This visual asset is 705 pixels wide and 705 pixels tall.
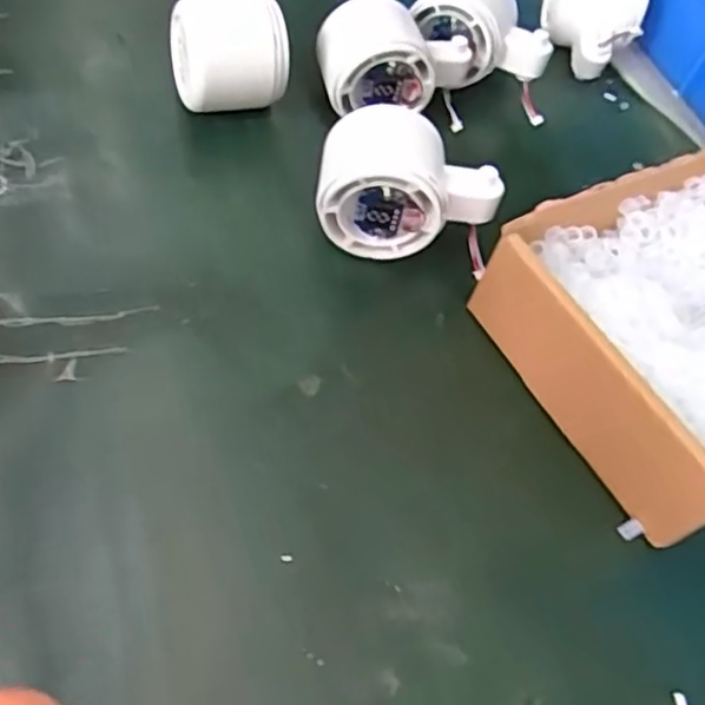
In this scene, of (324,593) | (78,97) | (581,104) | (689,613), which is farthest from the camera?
(581,104)

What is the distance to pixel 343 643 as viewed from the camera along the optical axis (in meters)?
0.26

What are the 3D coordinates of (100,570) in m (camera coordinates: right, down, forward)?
(-0.087, 0.075, 0.249)

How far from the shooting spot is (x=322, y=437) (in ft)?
0.98

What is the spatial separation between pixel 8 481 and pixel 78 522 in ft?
0.10

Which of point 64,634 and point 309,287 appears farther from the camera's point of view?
point 309,287

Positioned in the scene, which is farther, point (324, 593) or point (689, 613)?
point (689, 613)

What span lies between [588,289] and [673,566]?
11.3cm

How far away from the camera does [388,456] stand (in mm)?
300

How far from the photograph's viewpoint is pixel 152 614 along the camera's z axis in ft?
0.81

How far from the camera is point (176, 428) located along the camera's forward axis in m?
0.28

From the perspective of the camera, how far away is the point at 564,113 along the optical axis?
1.590 feet

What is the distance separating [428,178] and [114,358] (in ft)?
0.51

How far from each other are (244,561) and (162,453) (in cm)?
5.1

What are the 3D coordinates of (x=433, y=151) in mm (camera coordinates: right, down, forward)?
(38, -95, 337)

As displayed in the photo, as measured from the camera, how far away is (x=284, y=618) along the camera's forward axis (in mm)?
256

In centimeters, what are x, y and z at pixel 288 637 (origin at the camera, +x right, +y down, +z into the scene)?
(-2.2, 9.6, 25.3)

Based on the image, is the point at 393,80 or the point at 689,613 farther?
the point at 393,80

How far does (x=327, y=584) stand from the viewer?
267mm

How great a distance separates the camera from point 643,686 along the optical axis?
0.27 meters

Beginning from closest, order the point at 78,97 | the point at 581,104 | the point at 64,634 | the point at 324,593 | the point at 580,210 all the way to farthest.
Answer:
the point at 64,634
the point at 324,593
the point at 580,210
the point at 78,97
the point at 581,104

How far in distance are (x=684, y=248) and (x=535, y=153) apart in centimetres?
15.4

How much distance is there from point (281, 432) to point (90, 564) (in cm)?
8.7
